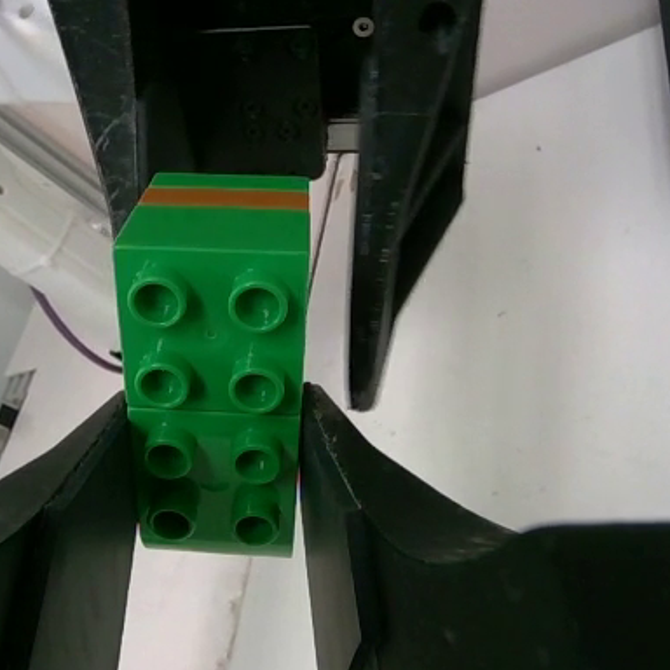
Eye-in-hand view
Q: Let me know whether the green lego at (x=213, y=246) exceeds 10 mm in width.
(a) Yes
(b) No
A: (a)
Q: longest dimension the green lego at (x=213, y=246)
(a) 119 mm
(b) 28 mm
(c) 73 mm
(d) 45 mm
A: (c)
